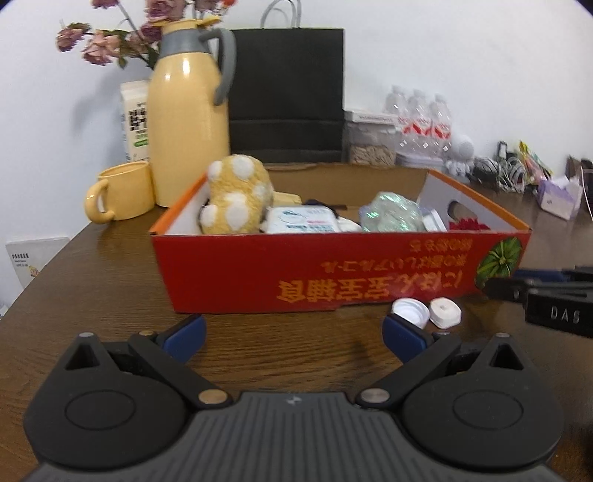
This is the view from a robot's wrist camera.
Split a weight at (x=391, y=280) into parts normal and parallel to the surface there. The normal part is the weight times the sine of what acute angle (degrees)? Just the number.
4
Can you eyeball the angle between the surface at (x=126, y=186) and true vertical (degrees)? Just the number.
0
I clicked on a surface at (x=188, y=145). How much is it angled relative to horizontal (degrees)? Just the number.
87
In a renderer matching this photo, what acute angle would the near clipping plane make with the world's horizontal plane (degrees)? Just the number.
63
